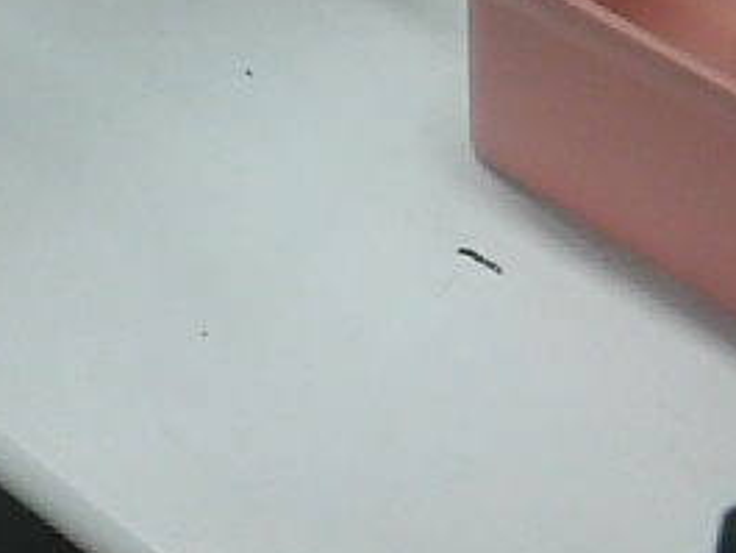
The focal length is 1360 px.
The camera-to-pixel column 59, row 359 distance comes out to 39.6 cm.
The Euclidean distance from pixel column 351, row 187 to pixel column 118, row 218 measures 7.3 cm.
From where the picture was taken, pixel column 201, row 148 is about 43.5 cm away.
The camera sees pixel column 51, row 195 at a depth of 42.4 cm.
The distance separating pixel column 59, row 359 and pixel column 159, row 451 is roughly 4.2 cm.
